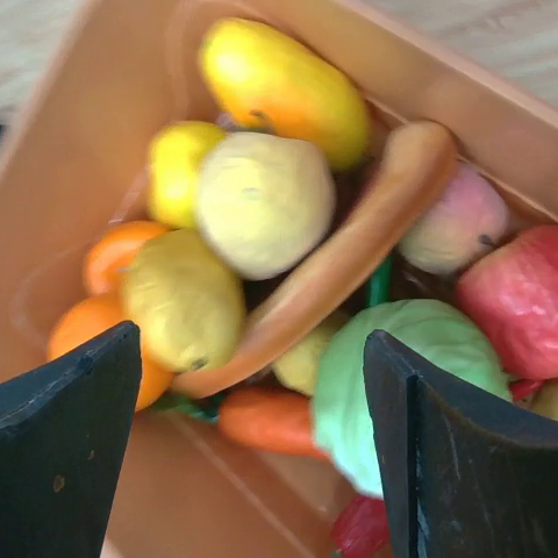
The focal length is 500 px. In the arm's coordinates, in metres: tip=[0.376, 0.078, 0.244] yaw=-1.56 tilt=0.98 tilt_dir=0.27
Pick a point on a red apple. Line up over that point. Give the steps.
Red apple: pixel (541, 293)
Spot straight below the gripper: (382, 314)
Offset right in the image ~ 0.092 m
Offset up in the image ~ 0.013 m
Image right, in the arm's axes = (cos(yaw), sin(yaw)) = (cos(-1.56), sin(-1.56)) = (0.011, -1.000)
Image up, in the arm's axes = (-sin(yaw), cos(yaw)) = (1.000, 0.011)
Move = offset right * image right + offset up * image up = 0.092 * (0.011, -1.000) + 0.013 * (1.000, 0.011) = (0.014, -0.092) m
New position = tip + move = (0.376, 0.078) + (0.014, -0.092) = (0.390, -0.014) m
Length of the move = sqrt(0.014**2 + (-0.092)**2) = 0.093 m
Lined up to begin with (within 0.02 m)? 0.093 >= 0.02, so no
